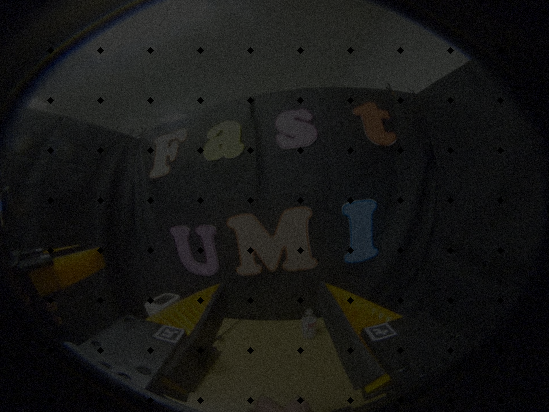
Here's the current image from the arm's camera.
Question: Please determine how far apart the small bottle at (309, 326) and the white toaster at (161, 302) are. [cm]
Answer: About 71.6 cm.

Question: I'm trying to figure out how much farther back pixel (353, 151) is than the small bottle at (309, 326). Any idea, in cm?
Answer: About 19.7 cm.

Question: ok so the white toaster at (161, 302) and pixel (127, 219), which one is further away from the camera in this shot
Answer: Pixel (127, 219).

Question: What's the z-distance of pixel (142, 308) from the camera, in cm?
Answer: About 69.2 cm.

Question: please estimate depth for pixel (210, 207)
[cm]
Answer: About 82.4 cm.

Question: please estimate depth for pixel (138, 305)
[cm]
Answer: About 67.9 cm.

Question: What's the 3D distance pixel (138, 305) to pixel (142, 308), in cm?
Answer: About 3.3 cm.

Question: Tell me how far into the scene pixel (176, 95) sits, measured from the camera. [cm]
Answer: About 149.5 cm.

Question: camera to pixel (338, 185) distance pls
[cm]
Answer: About 76.0 cm.

